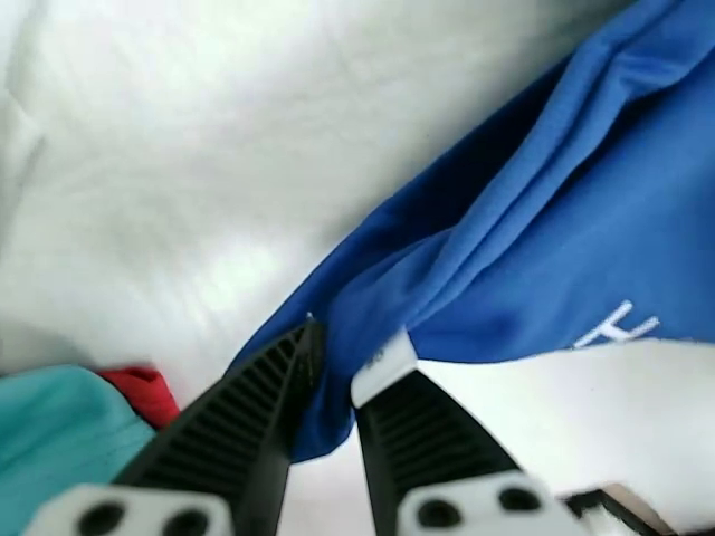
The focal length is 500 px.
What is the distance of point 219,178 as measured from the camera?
163 millimetres

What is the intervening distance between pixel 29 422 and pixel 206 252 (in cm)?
7.7

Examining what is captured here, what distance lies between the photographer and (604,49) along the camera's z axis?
0.132 m

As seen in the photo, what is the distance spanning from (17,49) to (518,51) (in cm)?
14.4

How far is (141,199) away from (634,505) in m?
0.258

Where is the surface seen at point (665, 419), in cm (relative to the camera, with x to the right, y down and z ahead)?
(13.3, 6.5, 21.8)

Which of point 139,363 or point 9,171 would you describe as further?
point 139,363

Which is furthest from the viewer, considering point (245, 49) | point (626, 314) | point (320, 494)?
point (320, 494)

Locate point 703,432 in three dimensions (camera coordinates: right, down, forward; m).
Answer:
(0.153, 0.073, 0.223)

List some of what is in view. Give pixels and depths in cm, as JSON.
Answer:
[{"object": "blue shirt", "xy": [559, 223], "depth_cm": 15.1}, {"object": "red shirt", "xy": [140, 391], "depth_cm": 19.1}, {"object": "teal shirt", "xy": [56, 448], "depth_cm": 16.2}]

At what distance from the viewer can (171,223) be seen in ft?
0.556

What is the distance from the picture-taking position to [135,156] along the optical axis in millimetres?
159

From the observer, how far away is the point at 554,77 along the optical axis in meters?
0.147

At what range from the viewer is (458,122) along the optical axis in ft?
0.515

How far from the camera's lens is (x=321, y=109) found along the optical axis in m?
0.154

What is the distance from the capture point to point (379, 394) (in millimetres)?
105

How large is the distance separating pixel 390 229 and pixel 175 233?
0.240 feet

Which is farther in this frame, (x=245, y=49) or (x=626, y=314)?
(x=626, y=314)
